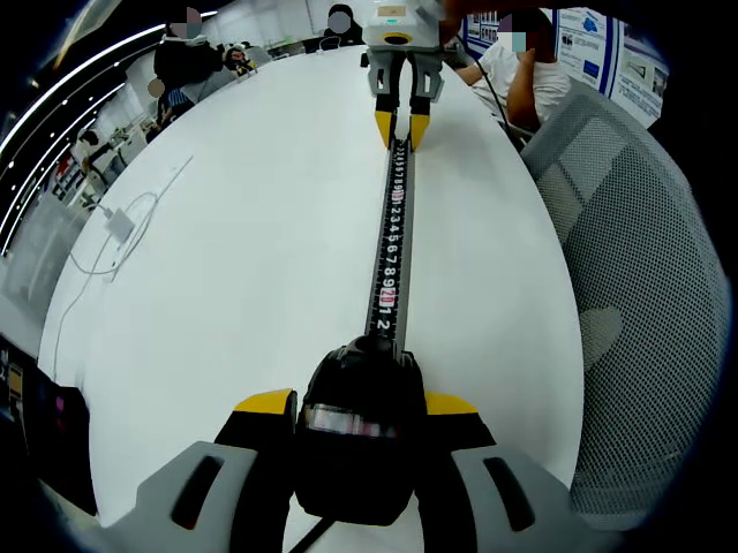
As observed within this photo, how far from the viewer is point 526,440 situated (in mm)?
112

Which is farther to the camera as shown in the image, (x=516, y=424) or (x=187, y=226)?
(x=187, y=226)

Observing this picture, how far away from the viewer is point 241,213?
243 mm

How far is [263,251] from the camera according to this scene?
0.211m

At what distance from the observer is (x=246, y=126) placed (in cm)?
39.2

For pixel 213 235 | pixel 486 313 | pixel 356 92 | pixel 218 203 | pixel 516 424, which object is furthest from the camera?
pixel 356 92

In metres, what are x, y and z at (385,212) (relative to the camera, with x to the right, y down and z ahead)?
(0.020, -0.061, 0.209)

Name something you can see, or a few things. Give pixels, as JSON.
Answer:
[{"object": "grey mesh chair", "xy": [646, 300]}, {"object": "black tape measure case", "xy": [358, 426]}]

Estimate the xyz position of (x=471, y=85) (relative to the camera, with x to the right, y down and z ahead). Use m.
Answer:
(0.511, -0.922, 0.788)

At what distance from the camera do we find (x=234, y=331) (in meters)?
0.175

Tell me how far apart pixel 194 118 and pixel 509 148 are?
989 mm

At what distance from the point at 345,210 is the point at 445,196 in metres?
0.100

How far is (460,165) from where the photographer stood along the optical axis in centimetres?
24.7

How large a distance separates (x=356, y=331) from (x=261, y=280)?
0.310ft

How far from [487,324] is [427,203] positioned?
0.125m

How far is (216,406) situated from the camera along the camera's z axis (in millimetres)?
145

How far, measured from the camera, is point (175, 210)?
277 mm

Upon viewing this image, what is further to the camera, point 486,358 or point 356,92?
point 356,92
